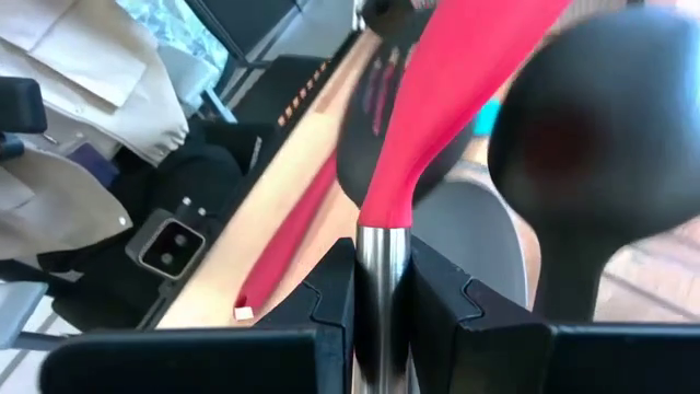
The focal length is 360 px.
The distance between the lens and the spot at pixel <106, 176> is 60 cm.
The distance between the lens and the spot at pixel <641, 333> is 4 cm.
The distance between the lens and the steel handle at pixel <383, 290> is 8 cm.
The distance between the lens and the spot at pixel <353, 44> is 41 cm.
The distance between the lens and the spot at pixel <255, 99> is 199 cm.
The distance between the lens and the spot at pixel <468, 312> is 6 cm.
